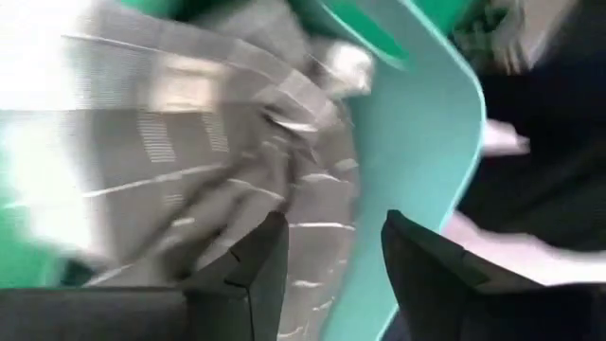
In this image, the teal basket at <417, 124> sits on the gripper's right.
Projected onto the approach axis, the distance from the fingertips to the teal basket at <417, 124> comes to 11 centimeters.
